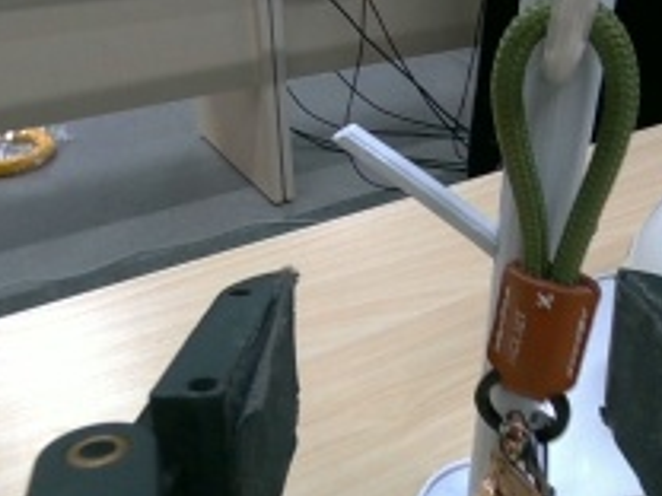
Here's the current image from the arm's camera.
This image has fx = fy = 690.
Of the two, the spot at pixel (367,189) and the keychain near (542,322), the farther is the spot at pixel (367,189).
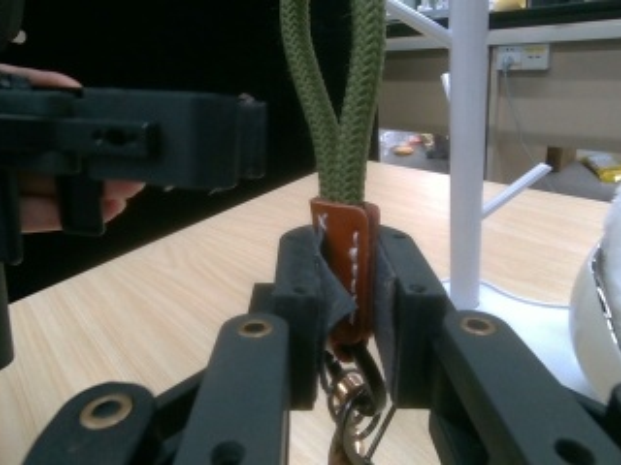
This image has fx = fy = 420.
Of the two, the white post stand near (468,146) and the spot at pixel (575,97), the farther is the spot at pixel (575,97).
